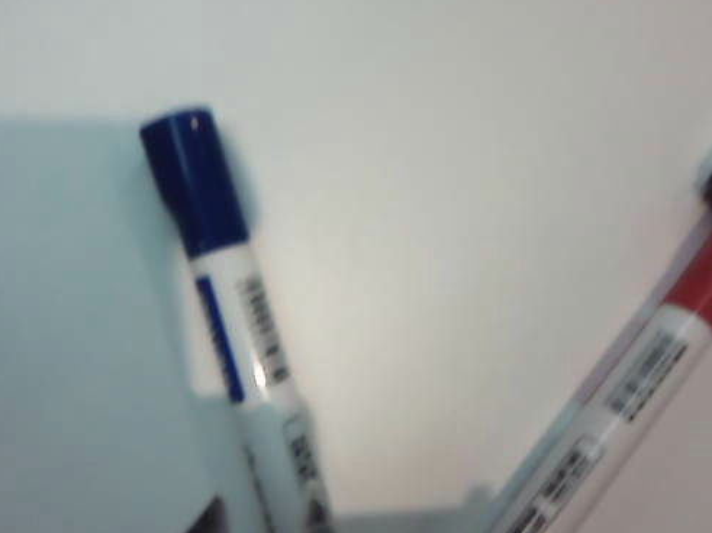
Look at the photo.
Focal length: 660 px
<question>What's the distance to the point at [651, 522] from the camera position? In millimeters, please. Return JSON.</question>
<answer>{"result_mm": 177}</answer>
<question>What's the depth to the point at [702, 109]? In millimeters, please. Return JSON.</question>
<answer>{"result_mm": 183}</answer>
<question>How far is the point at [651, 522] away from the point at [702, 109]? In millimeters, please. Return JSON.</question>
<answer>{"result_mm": 111}</answer>
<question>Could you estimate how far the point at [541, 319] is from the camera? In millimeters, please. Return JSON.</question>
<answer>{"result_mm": 173}</answer>
